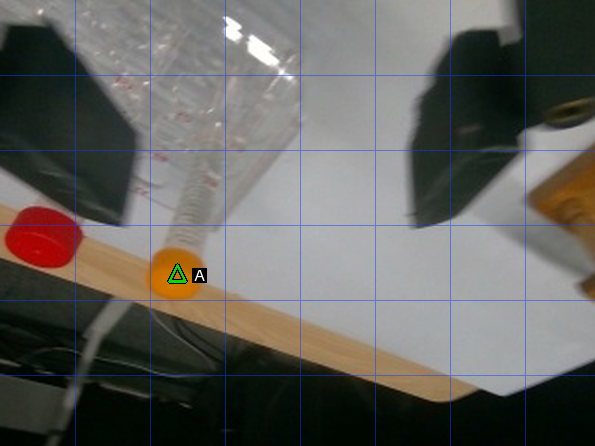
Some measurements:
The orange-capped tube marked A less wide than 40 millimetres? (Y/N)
Y

